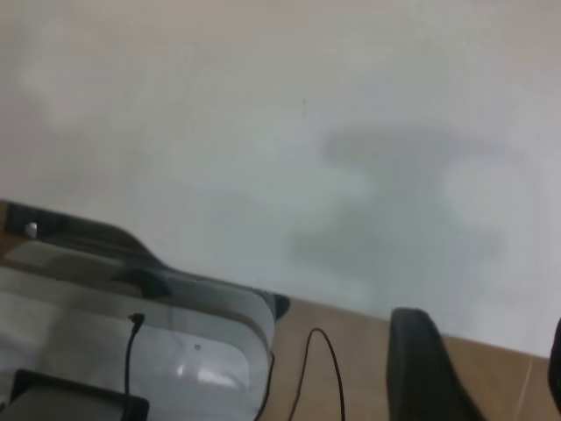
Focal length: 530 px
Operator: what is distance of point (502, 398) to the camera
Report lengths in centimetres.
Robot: 128.9 centimetres
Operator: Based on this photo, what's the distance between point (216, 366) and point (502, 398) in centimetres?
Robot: 88.9 centimetres
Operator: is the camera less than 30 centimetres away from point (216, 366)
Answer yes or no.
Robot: No
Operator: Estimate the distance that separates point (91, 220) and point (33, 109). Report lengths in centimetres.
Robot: 9.7 centimetres
